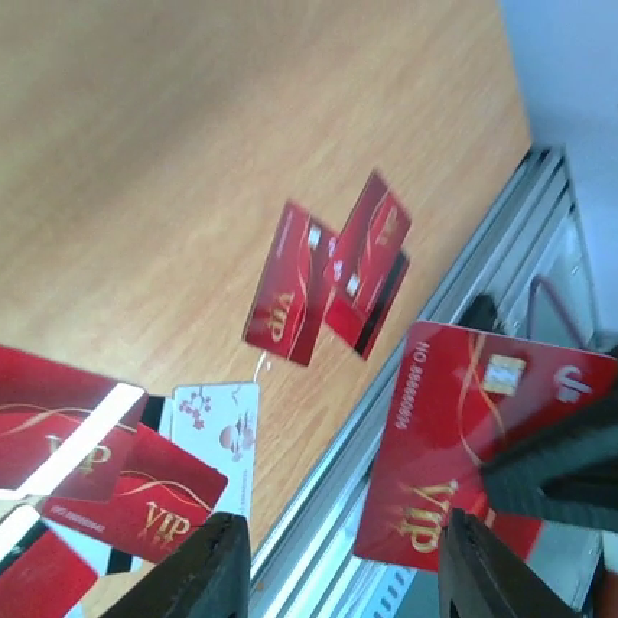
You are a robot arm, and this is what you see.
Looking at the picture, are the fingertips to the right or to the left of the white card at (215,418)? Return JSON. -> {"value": "right"}
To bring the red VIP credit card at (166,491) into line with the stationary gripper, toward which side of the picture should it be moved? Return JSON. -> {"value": "right"}
